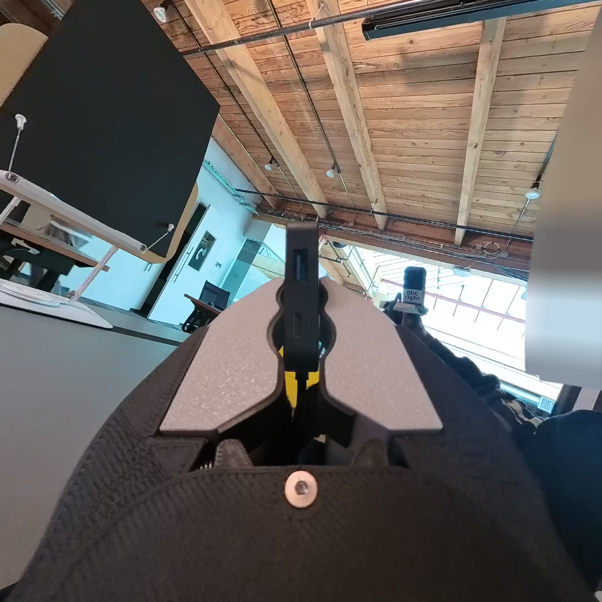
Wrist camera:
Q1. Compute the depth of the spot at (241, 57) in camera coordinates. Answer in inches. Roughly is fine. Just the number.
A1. 119

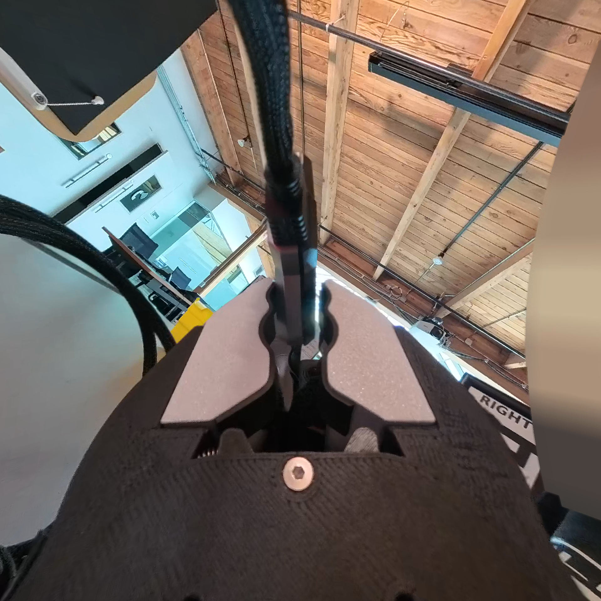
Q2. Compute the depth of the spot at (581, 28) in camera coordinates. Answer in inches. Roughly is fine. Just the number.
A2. 59

